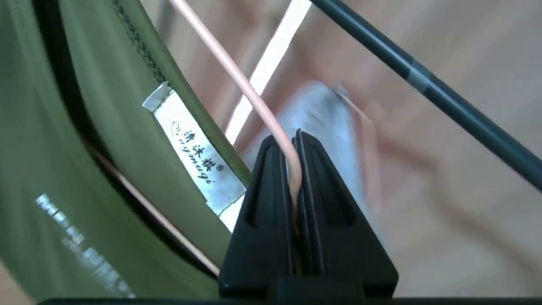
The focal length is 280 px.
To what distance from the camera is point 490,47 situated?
0.386 m

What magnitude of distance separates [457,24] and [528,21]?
7.7cm

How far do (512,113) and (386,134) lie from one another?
186 mm

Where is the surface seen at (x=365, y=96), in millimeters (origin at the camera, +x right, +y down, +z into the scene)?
(179, -106, 512)

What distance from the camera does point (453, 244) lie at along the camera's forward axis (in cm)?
56.8

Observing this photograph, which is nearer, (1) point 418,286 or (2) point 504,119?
(2) point 504,119

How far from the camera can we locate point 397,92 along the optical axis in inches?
18.88

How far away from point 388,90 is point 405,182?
20.1cm

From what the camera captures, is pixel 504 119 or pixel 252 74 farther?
pixel 252 74

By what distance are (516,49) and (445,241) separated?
0.386 metres

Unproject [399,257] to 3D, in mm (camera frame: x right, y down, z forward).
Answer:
(317, 255, 667)

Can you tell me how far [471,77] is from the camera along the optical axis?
0.416 m

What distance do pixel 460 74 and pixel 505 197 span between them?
23.4 cm

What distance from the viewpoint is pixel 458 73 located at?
0.420 meters

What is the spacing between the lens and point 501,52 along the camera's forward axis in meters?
0.383

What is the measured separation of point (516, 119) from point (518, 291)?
376 mm

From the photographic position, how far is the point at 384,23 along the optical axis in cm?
45.1

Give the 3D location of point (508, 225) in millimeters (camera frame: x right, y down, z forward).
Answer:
(428, 130, 486)

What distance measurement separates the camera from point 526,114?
0.406 m

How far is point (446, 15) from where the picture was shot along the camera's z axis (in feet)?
1.305
